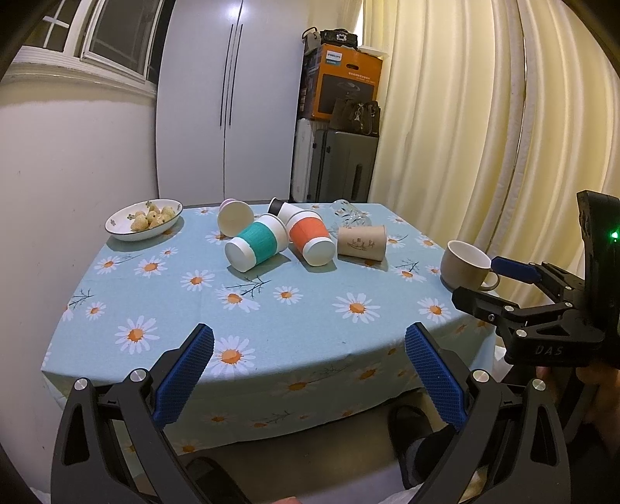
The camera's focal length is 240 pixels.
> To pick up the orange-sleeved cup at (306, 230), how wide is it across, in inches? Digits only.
2.4
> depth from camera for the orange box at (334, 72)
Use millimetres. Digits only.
1141
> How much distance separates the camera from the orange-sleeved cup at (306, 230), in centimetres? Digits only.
40.6
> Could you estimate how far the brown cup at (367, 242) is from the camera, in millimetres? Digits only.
416
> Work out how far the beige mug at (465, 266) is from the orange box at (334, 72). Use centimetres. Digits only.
140.9
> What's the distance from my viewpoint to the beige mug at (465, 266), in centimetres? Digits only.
34.9
